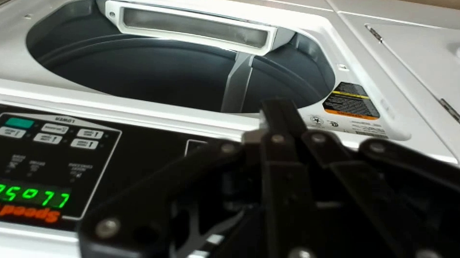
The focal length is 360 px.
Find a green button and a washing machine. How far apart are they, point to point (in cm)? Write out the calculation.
Green button: pixel (16, 122), depth: about 35.5 cm
Washing machine: pixel (21, 35), depth: about 56.2 cm
Offset in the image plane: about 15.6 cm
Depth offset = 56.2 - 35.5 = 20.7 cm
Straight-line distance = sqrt(offset in the image plane^2 + depth offset^2) = sqrt(15.6^2 + 20.7^2) = 25.9 cm
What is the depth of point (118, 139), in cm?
35.4
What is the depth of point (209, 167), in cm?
10.9
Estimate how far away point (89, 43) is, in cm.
88.3
